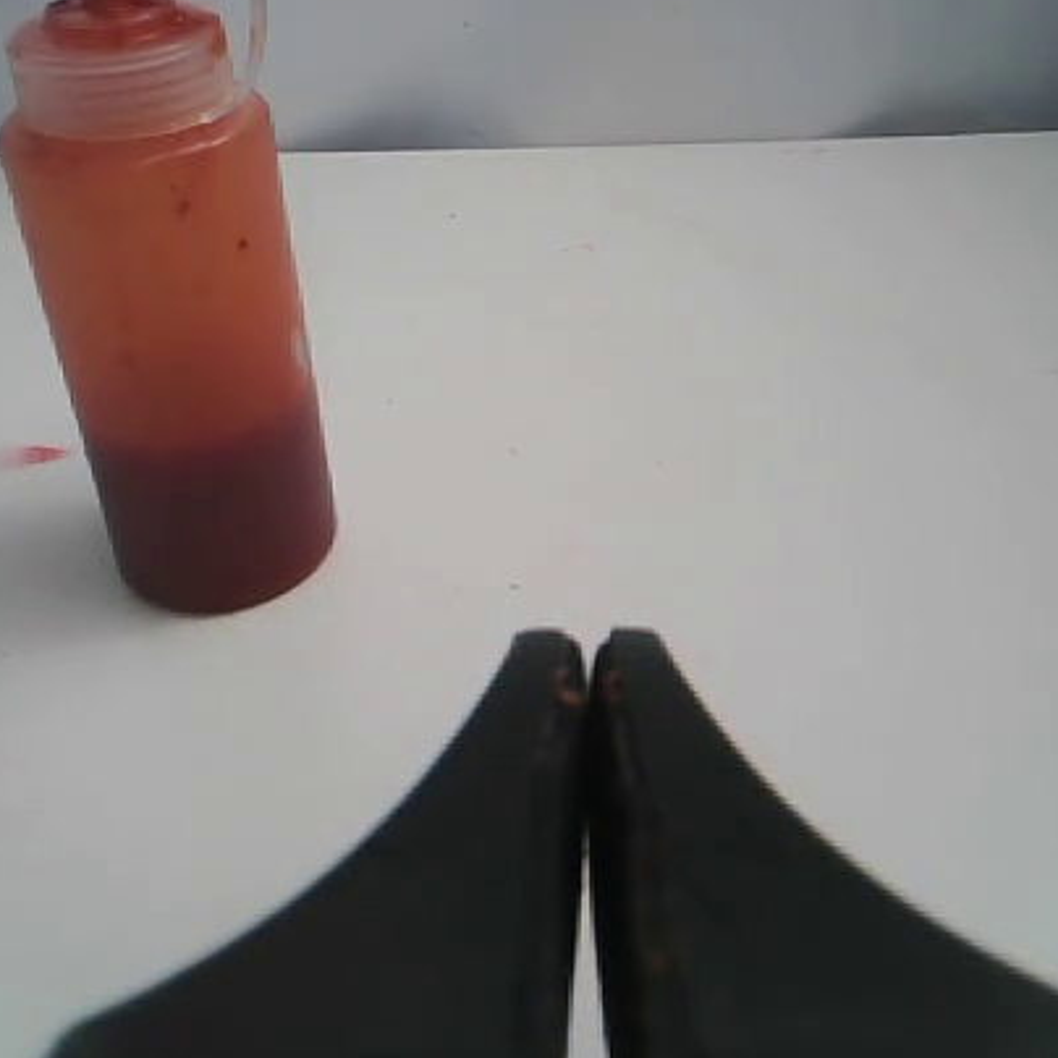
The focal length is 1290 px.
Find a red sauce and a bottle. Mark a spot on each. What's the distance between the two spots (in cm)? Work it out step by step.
Red sauce: at (216, 527), depth ≈ 38.1 cm
Bottle: at (134, 147), depth ≈ 31.9 cm
Offset across the image ≈ 9.8 cm
Depth offset = 38.1 − 31.9 = 6.2 cm
Straight-line distance = √(offset across the image² + depth offset²) = √(9.8² + 6.2²) = 11.6 cm
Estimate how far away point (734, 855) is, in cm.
7.7
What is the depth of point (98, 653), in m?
0.384
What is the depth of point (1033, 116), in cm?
69.9
